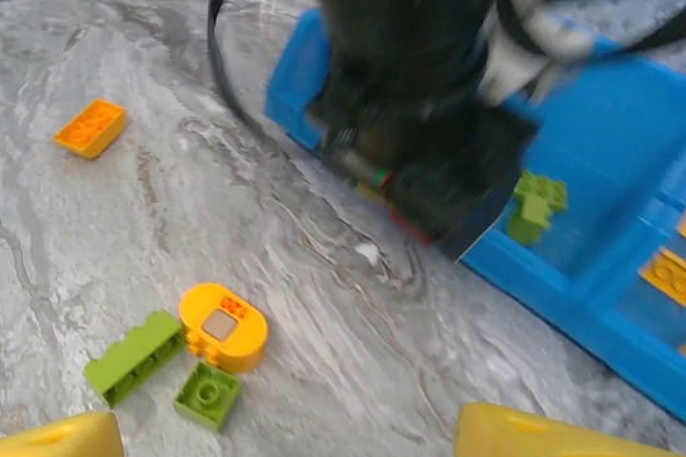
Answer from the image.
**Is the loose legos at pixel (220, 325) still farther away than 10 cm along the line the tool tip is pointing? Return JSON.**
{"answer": true}

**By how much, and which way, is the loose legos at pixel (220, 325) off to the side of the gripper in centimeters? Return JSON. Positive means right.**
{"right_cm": -4}

